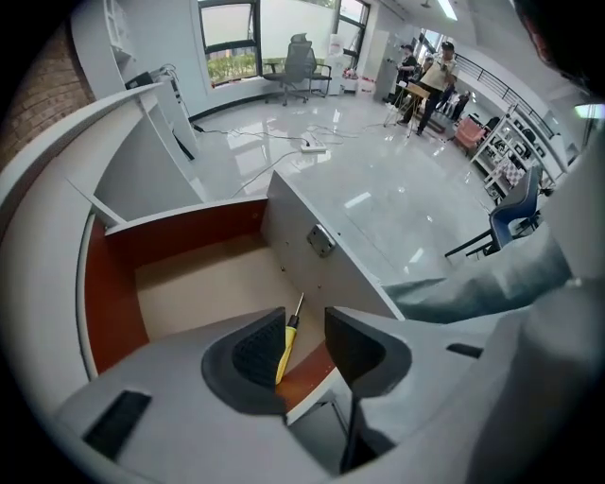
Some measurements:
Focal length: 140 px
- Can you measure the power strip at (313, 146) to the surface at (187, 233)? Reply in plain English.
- It comes to 1294 mm.
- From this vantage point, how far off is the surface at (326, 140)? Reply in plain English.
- Looks like 1264 mm.
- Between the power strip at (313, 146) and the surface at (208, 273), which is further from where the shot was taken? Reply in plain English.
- The power strip at (313, 146) is farther.
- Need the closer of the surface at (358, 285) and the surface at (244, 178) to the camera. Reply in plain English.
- The surface at (358, 285), it seems.
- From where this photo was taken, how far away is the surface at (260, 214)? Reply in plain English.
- Roughly 295 mm from the viewpoint.
